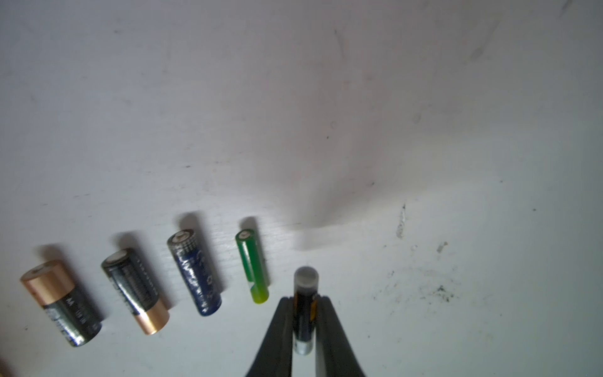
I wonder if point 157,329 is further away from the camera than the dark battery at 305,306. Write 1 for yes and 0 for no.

1

